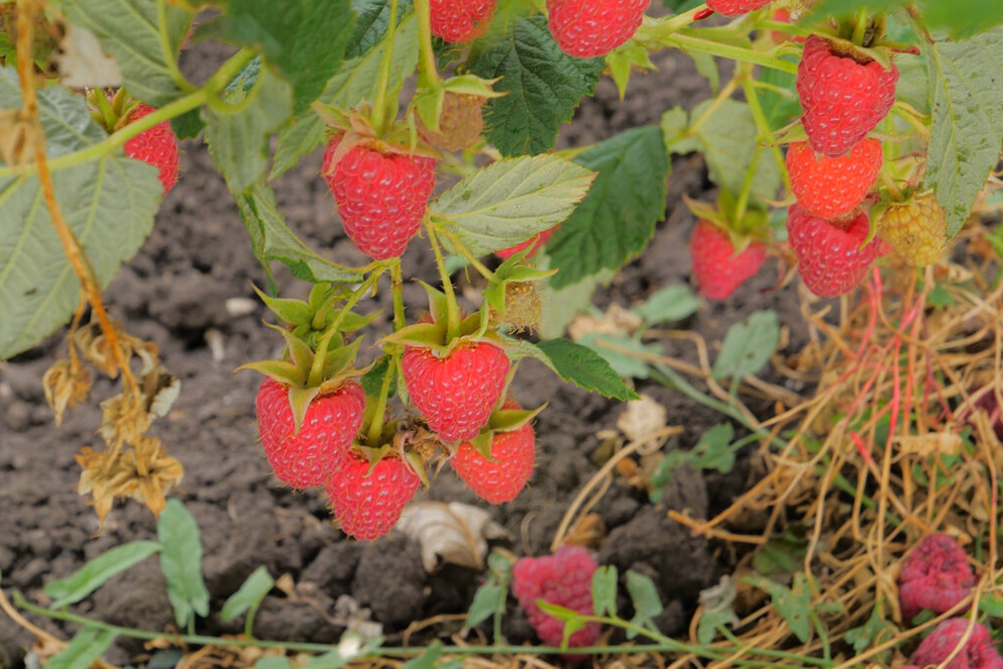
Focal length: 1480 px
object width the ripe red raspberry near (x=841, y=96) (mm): 20
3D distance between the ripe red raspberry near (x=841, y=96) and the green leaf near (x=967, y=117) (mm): 31
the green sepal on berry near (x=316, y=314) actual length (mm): 24
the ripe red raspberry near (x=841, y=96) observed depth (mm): 276
